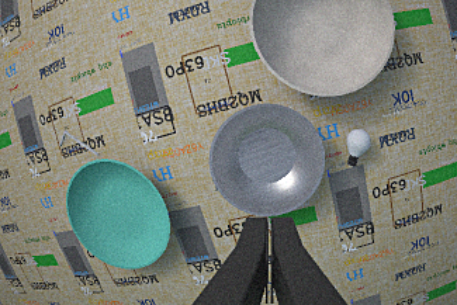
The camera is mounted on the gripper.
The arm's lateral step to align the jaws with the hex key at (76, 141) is 237 mm left.
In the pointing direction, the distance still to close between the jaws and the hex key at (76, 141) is 188 mm.
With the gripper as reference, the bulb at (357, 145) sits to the right.
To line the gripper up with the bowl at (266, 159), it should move 3 mm left and 1 mm up.
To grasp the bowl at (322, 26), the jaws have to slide right.
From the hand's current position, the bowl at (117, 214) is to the left.
